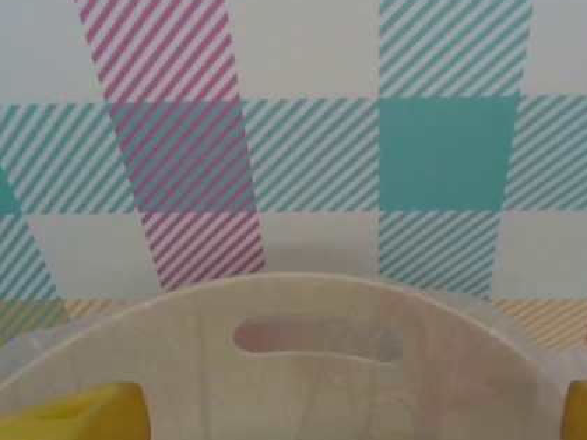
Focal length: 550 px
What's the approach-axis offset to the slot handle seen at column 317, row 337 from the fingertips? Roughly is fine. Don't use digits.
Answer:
Seven inches.
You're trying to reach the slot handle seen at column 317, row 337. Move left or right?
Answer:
Left.
